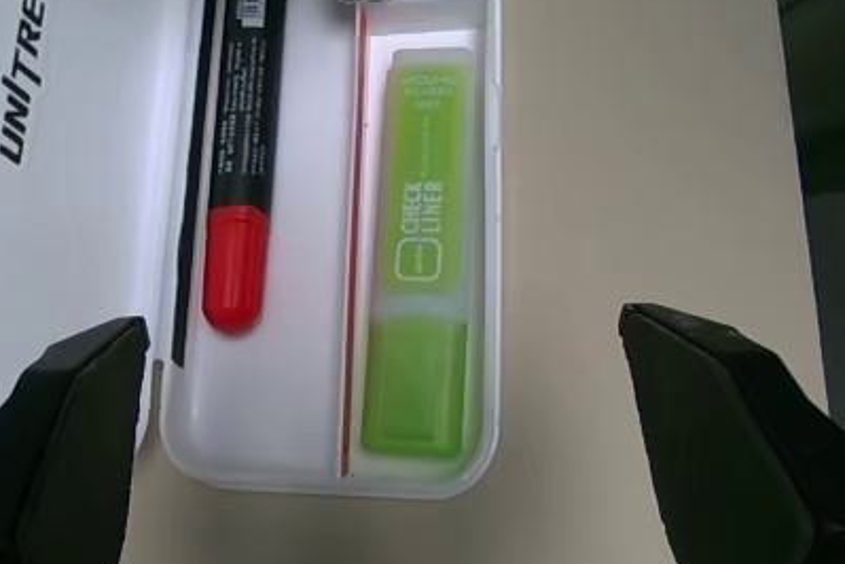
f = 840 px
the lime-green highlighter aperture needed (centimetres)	2.7
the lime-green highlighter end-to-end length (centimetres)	11.5
